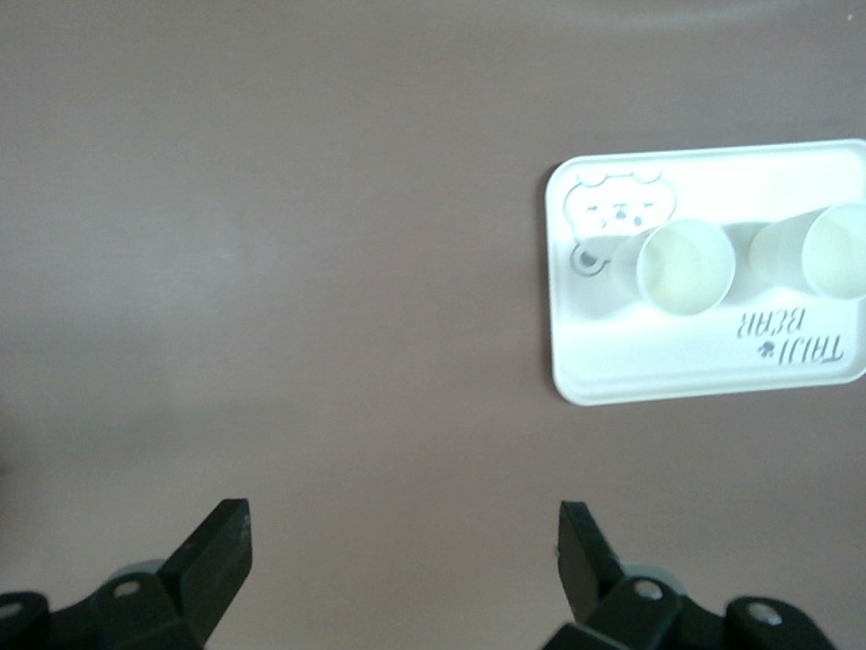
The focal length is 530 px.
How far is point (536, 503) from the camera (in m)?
0.50
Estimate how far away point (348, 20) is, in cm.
44.2
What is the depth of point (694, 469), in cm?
50.4
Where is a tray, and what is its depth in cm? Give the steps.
Location: (581, 366)
Endpoints: (701, 151), (717, 393)
Size in pixels = √((717 − 701)² + (393 − 151)²) = 243 px
Physical size ≈ 22.3 cm
Distance = focal length × physical size ÷ size in pixels = 530 × 22.3 ÷ 243 = 48.6 cm
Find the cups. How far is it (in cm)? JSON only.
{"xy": [688, 267], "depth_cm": 46.7}
